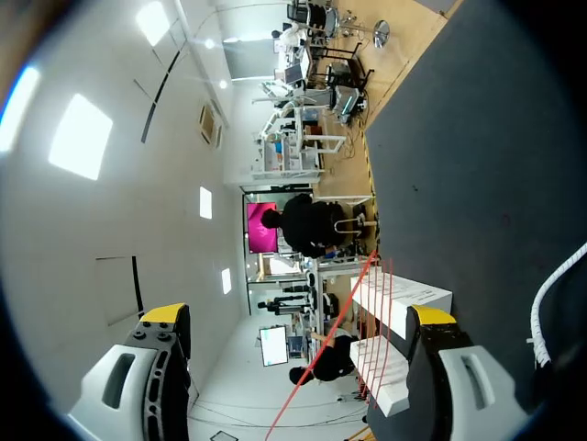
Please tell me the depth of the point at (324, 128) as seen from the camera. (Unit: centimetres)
Looks like 402.4 cm.
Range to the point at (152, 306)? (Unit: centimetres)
Roughly 163.1 cm from the viewpoint.
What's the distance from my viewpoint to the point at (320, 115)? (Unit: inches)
It's about 171.4 in away.
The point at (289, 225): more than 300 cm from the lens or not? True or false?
False
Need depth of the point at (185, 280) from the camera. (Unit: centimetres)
It's roughly 258.5 cm from the lens.
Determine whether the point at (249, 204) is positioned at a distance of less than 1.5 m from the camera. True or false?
False
